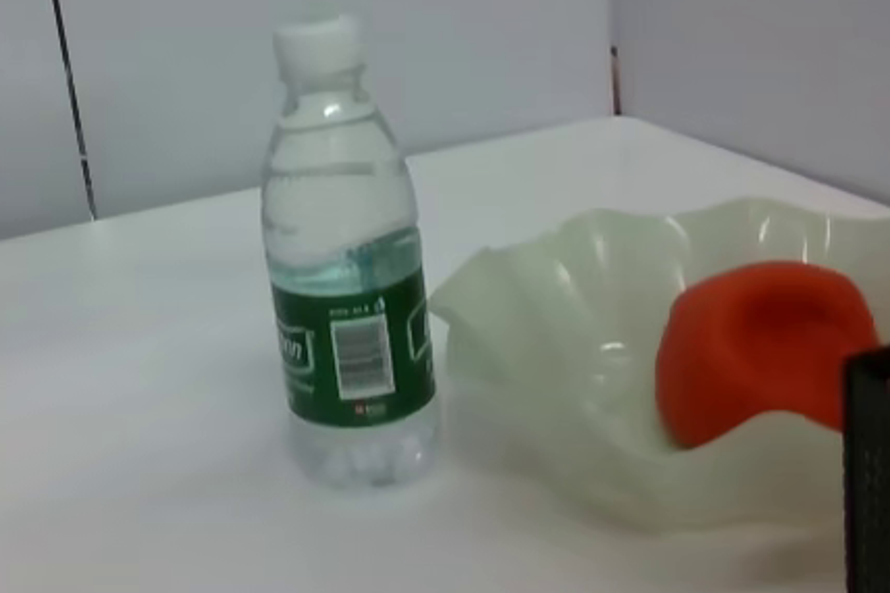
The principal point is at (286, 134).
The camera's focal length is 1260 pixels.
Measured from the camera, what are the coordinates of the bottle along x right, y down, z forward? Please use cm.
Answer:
(2.0, 2.2, 46.1)
